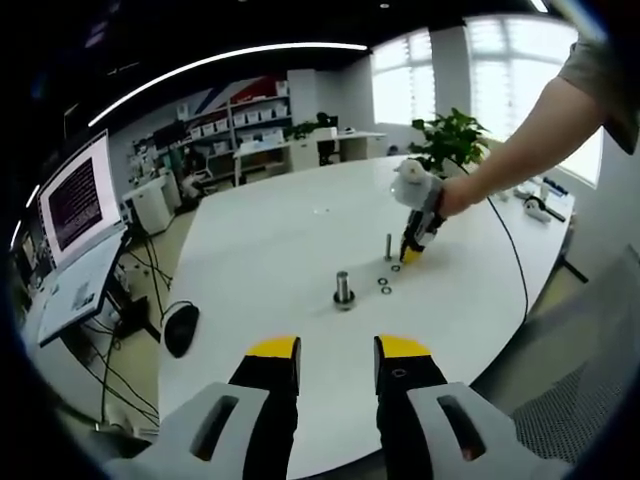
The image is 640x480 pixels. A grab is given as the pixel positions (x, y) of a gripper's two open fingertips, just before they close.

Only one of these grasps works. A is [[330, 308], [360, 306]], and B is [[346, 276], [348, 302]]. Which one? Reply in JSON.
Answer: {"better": "B", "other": "misses"}

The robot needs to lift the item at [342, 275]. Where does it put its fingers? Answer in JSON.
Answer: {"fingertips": [[328, 292], [357, 289]]}

